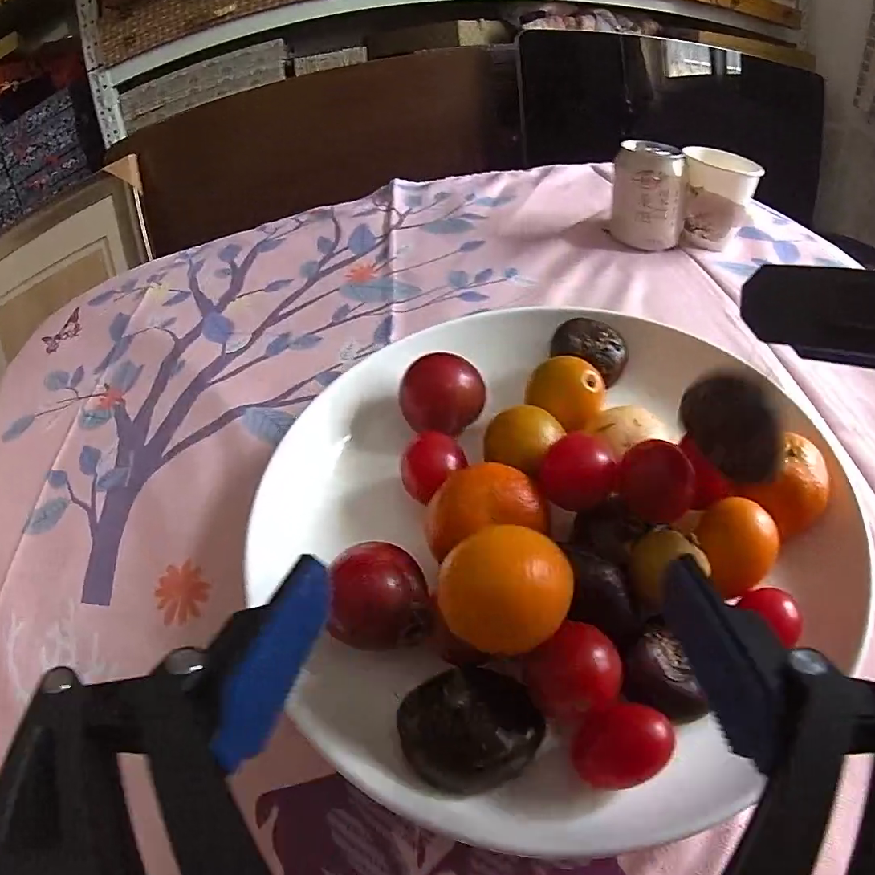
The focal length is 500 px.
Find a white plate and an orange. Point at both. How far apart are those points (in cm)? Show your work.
White plate: pixel (331, 493), depth ≈ 20.8 cm
Orange: pixel (504, 591), depth ≈ 11.6 cm
Offset in the image plane ≈ 7.5 cm
Depth offset = 20.8 - 11.6 = 9.2 cm
Straight-line distance = √(offset in the image plane² + depth offset²) = √(7.5² + 9.2²) = 11.9 cm
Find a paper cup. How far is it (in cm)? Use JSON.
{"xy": [723, 181], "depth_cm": 34.5}
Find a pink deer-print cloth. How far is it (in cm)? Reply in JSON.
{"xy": [90, 543], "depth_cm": 20.3}
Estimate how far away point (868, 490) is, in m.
0.212
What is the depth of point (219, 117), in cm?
77.3
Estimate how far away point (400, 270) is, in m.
0.379
